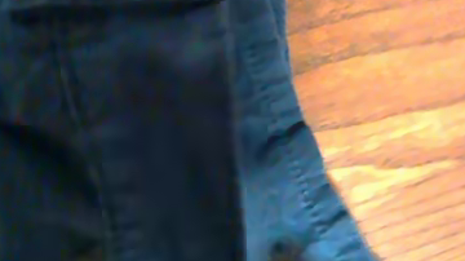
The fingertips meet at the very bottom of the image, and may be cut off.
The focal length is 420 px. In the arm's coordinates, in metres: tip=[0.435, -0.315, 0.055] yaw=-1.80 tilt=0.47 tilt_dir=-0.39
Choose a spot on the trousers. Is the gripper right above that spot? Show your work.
Trousers: at (30, 110)
Spot straight below the gripper: (172, 203)
Offset right in the image ≈ -0.052 m
Offset up in the image ≈ 0.033 m
Image right, in the arm's axes = (cos(yaw), sin(yaw)) = (cos(-1.80), sin(-1.80)) = (-0.227, -0.974)
Image up, in the arm's axes = (-sin(yaw), cos(yaw)) = (0.974, -0.227)
Move = offset right · image right + offset up · image up = -0.052 · (-0.227, -0.974) + 0.033 · (0.974, -0.227) = (0.044, 0.043) m
Goal = tip + move = (0.435, -0.315) + (0.044, 0.043) = (0.479, -0.272) m
Length of the move = √(0.044² + 0.043²) = 0.062 m
Lined up (within 0.02 m)? 0.062 ≥ 0.02, so no
